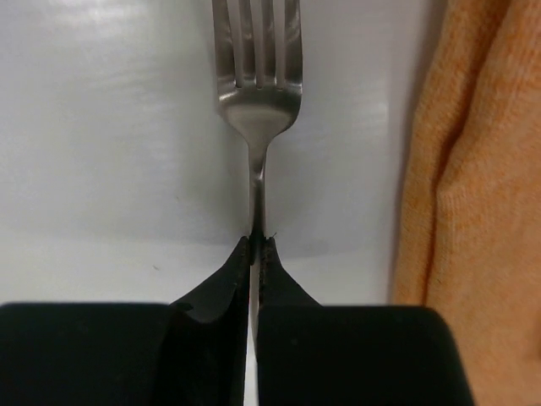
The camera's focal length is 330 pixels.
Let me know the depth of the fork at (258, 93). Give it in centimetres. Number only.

10.2

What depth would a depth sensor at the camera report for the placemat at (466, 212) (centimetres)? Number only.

12.6

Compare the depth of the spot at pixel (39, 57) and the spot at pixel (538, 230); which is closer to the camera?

spot at pixel (39, 57)

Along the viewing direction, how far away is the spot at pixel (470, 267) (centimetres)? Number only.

14.6

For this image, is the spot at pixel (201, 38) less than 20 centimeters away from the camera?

yes

